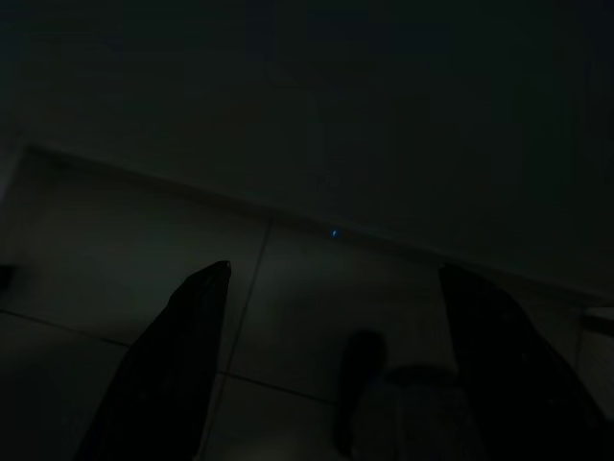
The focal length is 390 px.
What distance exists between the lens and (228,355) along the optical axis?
1.888 ft

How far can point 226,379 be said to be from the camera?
570 mm

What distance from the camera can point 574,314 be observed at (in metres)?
0.59

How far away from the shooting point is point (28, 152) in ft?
1.82

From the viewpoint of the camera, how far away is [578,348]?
58.1 centimetres

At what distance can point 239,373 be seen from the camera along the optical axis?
57.2 cm

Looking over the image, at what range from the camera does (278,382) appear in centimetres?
57.0

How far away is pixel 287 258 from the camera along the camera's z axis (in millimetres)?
596
